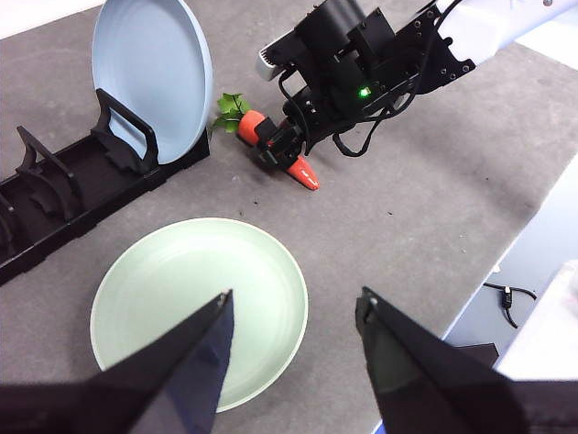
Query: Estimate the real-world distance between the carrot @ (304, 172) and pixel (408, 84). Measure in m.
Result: 0.176
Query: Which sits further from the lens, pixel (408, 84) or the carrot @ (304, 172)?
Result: carrot @ (304, 172)
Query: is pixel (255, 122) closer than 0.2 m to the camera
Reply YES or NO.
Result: NO
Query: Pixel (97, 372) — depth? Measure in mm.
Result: 385
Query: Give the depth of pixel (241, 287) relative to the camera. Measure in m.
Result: 0.437
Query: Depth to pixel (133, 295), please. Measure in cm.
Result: 42.7
